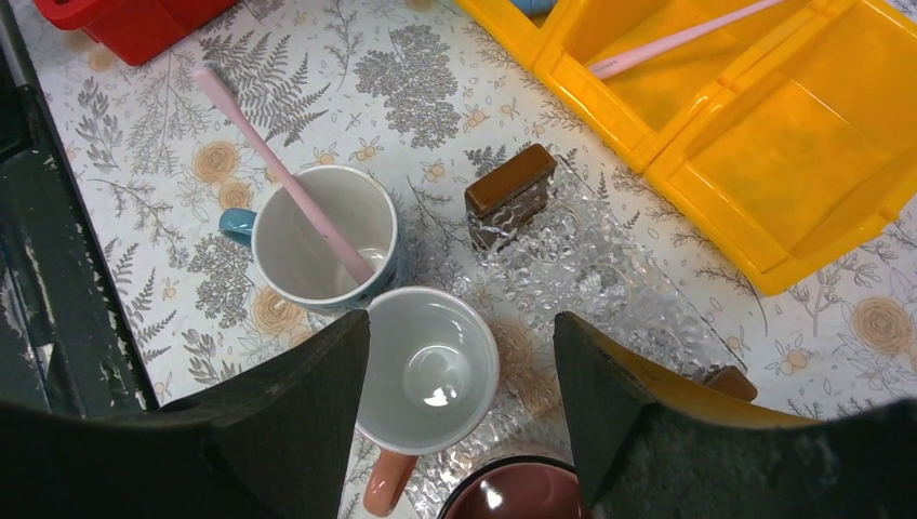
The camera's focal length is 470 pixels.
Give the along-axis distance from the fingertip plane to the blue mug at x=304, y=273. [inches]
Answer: 3.9
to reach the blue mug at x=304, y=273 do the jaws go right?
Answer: No.
